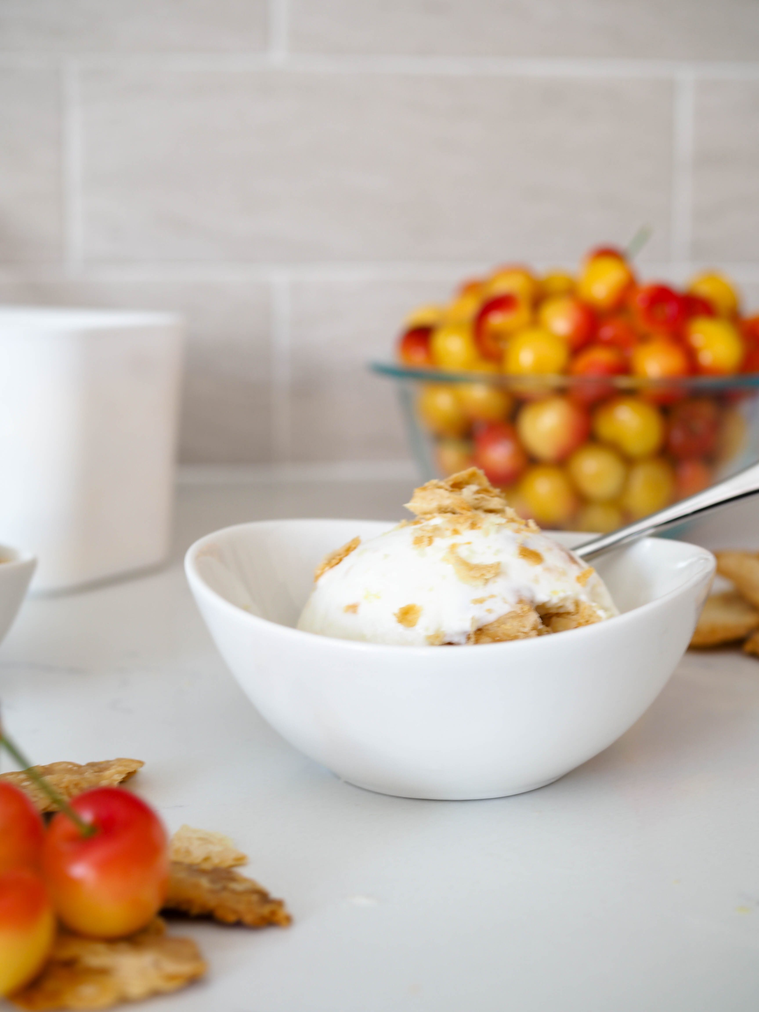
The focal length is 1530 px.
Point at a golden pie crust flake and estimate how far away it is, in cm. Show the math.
Position in the image: (222, 897)
Opposite edges: (169, 882), (290, 916)
Size in pixels = √((290 − 169)² + (916 − 882)²) = 126 px
Physical size ≈ 2.5 cm
Depth = focal length × physical size / size in pixels = 1530 × 2.5 / 126 = 30.4 cm
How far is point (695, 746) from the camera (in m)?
0.385
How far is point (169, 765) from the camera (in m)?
0.371
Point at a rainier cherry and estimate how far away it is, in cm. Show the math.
Position in the image: (106, 864)
Opposite edges: (102, 937), (111, 787)
Size in pixels = √((111 − 102)² + (937 − 787)²) = 150 px
Physical size ≈ 2.8 cm
Depth = focal length × physical size / size in pixels = 1530 × 2.8 / 150 = 28.6 cm
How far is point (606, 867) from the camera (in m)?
0.324
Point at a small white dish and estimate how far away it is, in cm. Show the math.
Position in the image: (440, 686)
Opposite edges: (218, 646), (663, 682)
Size in pixels = √((663 − 218)² + (682 − 646)²) = 446 px
Physical size ≈ 9.7 cm
Depth = focal length × physical size / size in pixels = 1530 × 9.7 / 446 = 33.3 cm
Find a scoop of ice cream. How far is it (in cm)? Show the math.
Position in the image: (455, 575)
Opposite edges: (316, 584), (592, 569)
Size in pixels = √((592 − 316)² + (584 − 569)²) = 276 px
Physical size ≈ 6.4 cm
Depth = focal length × physical size / size in pixels = 1530 × 6.4 / 276 = 35.5 cm
